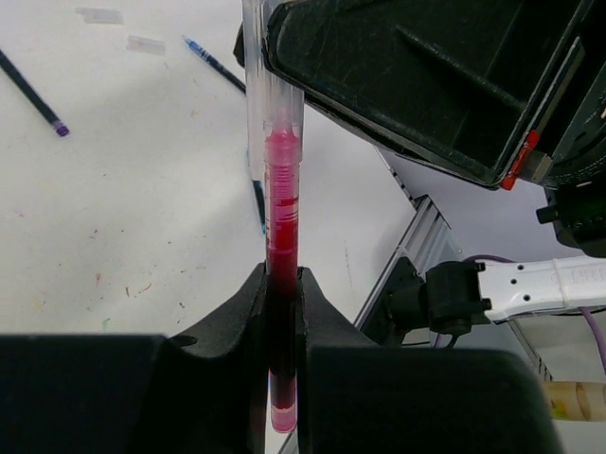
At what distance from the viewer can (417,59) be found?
96mm

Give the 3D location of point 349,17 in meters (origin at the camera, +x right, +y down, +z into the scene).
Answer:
(0.011, -0.048, 0.083)

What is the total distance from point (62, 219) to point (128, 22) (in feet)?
0.815

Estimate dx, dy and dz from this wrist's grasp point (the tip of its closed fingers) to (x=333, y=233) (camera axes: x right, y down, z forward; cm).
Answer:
(5.2, -1.2, 38.6)

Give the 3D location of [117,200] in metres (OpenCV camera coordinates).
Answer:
(-0.174, -0.027, 0.348)

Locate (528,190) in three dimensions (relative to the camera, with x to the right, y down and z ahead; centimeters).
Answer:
(39.9, -6.8, 64.5)

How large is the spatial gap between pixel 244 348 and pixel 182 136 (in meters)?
0.383

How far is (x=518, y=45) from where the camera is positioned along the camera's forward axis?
108 millimetres

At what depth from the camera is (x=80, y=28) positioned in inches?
14.73

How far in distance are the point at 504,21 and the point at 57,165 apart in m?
0.350

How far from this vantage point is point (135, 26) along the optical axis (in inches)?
16.49

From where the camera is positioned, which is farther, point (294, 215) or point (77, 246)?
point (77, 246)

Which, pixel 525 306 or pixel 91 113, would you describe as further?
pixel 525 306

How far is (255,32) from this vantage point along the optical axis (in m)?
0.081

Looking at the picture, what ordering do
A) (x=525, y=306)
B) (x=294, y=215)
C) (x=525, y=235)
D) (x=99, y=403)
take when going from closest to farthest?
(x=99, y=403) < (x=294, y=215) < (x=525, y=306) < (x=525, y=235)

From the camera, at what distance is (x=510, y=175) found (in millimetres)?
116

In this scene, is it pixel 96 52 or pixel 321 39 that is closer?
pixel 321 39

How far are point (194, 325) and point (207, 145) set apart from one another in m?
0.379

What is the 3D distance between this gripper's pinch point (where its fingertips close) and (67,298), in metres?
0.240

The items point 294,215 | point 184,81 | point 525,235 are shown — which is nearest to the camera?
point 294,215

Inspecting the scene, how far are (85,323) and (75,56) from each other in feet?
0.856

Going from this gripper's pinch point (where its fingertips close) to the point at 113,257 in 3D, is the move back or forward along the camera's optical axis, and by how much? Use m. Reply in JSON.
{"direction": "forward", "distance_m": 0.182}

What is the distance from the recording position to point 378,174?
2.165 ft

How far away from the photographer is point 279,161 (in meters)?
0.097

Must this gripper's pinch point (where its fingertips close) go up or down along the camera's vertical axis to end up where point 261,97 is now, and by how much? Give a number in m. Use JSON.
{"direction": "up", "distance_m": 0.050}

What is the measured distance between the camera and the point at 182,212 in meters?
0.389

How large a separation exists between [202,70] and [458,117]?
0.425m
